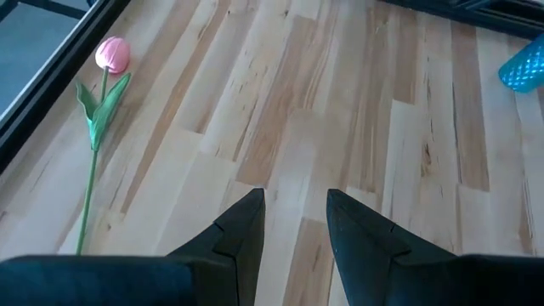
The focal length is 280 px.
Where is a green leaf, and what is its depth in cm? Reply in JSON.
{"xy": [104, 111], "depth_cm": 31.2}
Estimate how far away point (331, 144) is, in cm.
34.3
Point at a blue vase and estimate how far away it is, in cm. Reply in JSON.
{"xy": [522, 70], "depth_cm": 39.3}
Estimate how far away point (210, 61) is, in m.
0.38
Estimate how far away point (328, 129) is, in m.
0.35
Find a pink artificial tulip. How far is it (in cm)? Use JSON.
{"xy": [112, 56], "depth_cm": 33.4}
